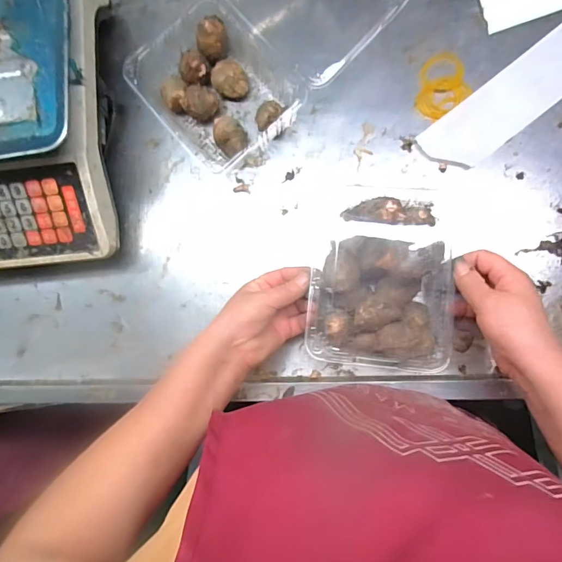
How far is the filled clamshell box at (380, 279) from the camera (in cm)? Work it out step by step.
Opposite edges: (380, 187), (380, 367)
Actual size ≈ 17.5 cm
Apparent size = 367 - 187 = 180 px
Focal length ≈ 420 px
Distance from the camera = focal length · actual size / apparent size = 420 · 17.5 / 180 = 40.8 cm
